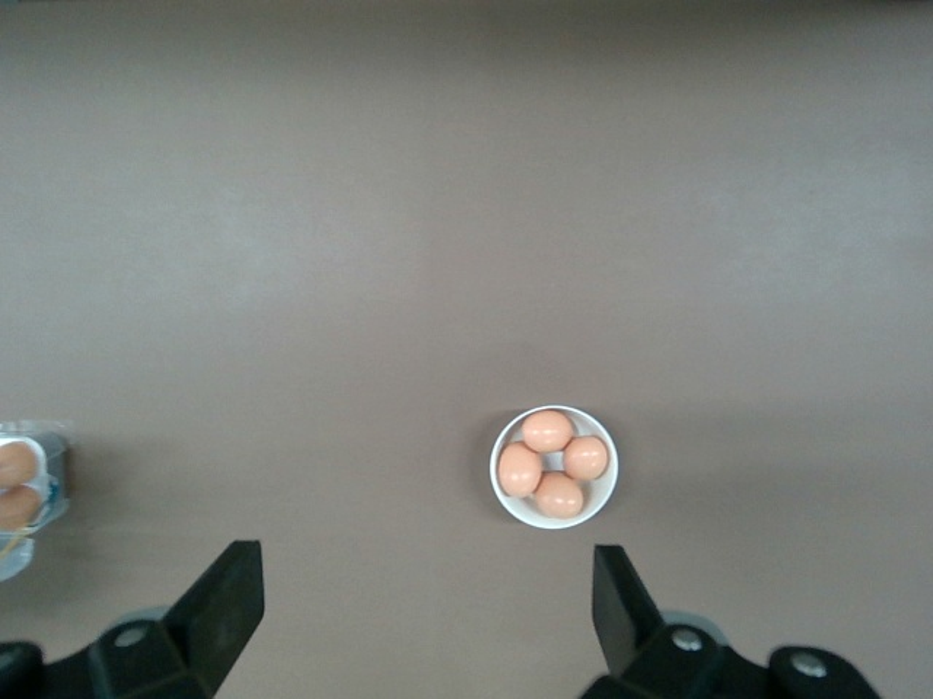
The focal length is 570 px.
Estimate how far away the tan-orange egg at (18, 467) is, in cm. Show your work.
Physical span ≈ 4.1 cm
Opposite edges: (18, 441), (18, 484)
Span in pixels = 484 - 441 = 43 px
Distance from the camera = focal length · physical span / span in pixels = 570 · 4.1 / 43 = 54.3 cm
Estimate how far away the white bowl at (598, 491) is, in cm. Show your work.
Physical span ≈ 12.1 cm
Opposite edges: (490, 467), (618, 467)
Span in pixels = 618 - 490 = 128 px
Distance from the camera = focal length · physical span / span in pixels = 570 · 12.1 / 128 = 53.9 cm
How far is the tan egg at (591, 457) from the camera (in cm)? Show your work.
Physical span ≈ 4.2 cm
Opposite edges: (563, 457), (608, 457)
Span in pixels = 608 - 563 = 45 px
Distance from the camera = focal length · physical span / span in pixels = 570 · 4.2 / 45 = 53.2 cm
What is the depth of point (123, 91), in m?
0.555
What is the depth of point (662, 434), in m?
0.569
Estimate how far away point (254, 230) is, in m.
0.563
